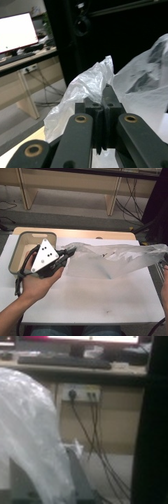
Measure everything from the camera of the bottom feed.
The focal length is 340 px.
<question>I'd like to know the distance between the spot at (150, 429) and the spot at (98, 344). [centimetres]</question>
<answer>About 64.8 centimetres.</answer>
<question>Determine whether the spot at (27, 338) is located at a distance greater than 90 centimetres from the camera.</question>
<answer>yep</answer>
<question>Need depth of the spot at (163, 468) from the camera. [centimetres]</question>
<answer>Roughly 141.7 centimetres from the viewpoint.</answer>
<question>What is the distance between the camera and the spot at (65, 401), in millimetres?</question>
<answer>Close to 1683 millimetres.</answer>
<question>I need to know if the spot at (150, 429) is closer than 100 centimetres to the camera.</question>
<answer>nope</answer>
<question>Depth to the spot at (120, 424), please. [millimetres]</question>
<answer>Maybe 1743 millimetres.</answer>
